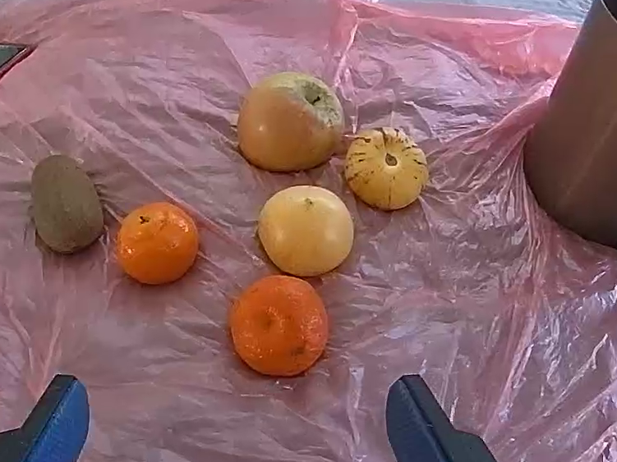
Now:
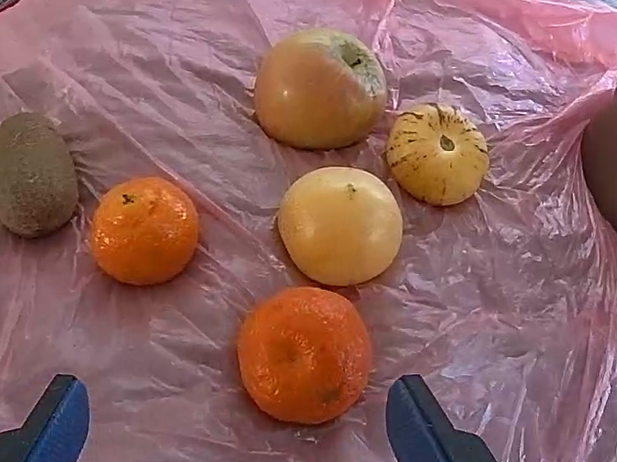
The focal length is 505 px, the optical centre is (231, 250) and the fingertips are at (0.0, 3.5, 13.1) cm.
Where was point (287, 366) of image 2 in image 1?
[264, 332]
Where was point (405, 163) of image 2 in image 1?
[358, 178]
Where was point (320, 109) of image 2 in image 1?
[288, 141]
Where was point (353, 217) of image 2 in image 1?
[311, 223]
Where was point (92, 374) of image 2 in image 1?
[121, 351]
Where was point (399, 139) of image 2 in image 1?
[352, 160]
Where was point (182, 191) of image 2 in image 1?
[184, 211]
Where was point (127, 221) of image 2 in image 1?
[144, 236]
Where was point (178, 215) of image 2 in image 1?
[182, 229]
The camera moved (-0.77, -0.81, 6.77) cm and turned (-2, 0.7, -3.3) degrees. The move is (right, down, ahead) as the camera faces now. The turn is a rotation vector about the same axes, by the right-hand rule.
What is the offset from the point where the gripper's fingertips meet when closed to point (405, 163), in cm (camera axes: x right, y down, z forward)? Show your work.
Match in image 1: (358, 178)
Lens distortion: too large to triangulate
Depth ~ 23.1 cm
Right of the camera ~ 8.4 cm
Down from the camera ~ -4.2 cm
From the fingertips = (right, down, depth) - fingertips = (8.4, -4.2, 23.1) - (0.0, 3.5, 13.1) = (8.4, -7.7, 10.0) cm
Between the fingers? no
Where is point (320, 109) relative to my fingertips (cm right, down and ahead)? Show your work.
Match in image 1: (288, 141)
Lens distortion: too large to triangulate
Depth ~ 24.1 cm
Right of the camera ~ 4.4 cm
Down from the camera ~ -7.0 cm
From the fingertips = (right, down, depth) - fingertips = (4.4, -7.0, 24.1) - (0.0, 3.5, 13.1) = (4.4, -10.5, 11.0) cm
Between the fingers? no
